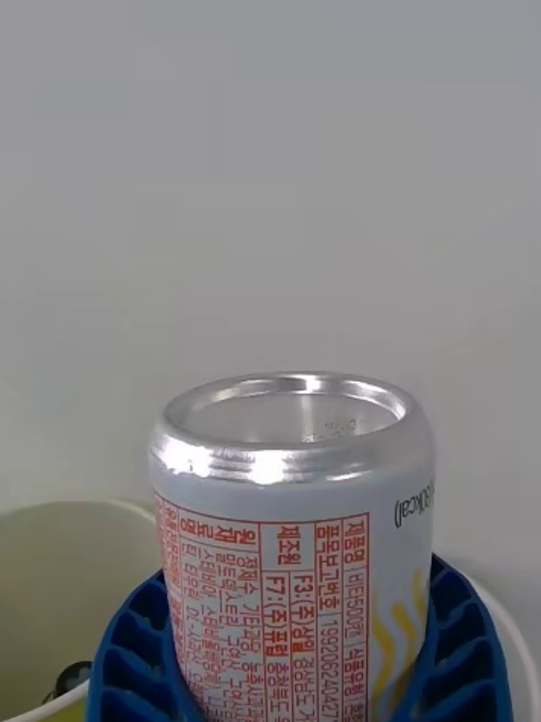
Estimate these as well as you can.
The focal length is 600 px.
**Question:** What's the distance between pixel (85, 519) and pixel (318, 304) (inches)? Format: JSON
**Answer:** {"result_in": 10.3}

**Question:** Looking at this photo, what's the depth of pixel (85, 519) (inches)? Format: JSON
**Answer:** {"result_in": 18.3}

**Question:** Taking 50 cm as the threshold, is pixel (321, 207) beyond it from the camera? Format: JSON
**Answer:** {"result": false}

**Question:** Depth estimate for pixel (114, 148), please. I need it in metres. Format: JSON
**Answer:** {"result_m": 0.359}

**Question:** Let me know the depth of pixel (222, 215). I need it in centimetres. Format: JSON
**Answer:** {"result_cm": 34.6}

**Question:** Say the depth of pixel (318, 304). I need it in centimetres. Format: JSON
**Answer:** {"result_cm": 34.0}

